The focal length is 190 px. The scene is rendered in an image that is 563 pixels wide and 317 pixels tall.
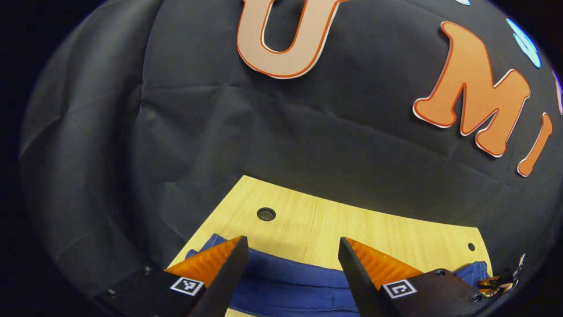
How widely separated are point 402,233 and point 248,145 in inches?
24.64

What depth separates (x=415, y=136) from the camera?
344mm

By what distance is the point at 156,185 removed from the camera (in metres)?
0.60

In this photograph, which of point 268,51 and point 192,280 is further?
point 268,51

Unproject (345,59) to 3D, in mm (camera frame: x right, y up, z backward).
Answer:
(124, 227, -307)

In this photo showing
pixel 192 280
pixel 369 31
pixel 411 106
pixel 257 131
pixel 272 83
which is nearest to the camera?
pixel 192 280

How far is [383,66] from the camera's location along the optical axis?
0.28 meters

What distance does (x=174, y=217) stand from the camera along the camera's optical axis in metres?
0.68

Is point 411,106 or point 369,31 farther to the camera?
point 411,106

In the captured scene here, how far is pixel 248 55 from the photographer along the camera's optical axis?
0.38m

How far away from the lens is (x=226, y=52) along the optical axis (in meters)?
0.40

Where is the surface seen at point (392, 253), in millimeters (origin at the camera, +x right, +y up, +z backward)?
(331, -329, -416)

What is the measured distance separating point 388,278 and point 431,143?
416mm

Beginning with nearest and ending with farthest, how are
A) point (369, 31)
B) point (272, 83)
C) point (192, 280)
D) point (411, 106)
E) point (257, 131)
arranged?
point (192, 280) → point (369, 31) → point (411, 106) → point (272, 83) → point (257, 131)

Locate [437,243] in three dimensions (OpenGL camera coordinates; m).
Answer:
(0.566, -0.356, -0.427)

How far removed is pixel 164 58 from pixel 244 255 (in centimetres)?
61.9

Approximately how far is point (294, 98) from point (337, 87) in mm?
107

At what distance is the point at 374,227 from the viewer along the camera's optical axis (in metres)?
0.51

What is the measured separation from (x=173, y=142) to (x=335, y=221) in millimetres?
620

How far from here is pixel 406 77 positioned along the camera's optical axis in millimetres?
274

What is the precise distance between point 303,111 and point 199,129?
0.35 meters

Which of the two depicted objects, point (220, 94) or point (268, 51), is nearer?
point (268, 51)

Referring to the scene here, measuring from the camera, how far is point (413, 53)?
0.23m
